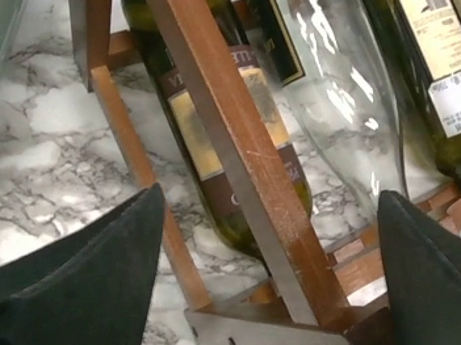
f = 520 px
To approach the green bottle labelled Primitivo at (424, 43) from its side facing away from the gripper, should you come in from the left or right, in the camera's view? right
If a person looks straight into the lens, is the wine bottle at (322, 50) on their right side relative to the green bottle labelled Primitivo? yes
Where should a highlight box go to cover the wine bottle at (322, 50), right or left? right
